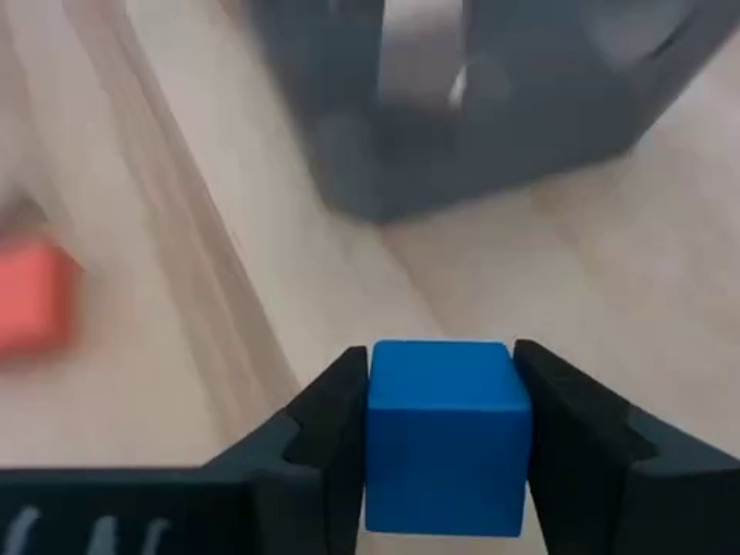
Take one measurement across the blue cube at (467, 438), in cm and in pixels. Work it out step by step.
Actual span ≈ 2.7 cm
Edge pixels: (365, 436), (530, 440)
Apparent span = √((530 - 365)² + (440 - 436)²) = 165 px
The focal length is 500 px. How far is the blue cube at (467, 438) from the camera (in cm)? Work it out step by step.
Depth = focal length × actual span / apparent span = 500 × 2.7 / 165 = 8.2 cm
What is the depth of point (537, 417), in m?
0.08
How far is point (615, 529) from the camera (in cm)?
6.1
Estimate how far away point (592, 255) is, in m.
0.16
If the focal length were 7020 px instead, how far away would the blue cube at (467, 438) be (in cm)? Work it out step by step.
Depth = focal length × actual span / apparent span = 7020 × 2.7 / 165 = 114.9 cm
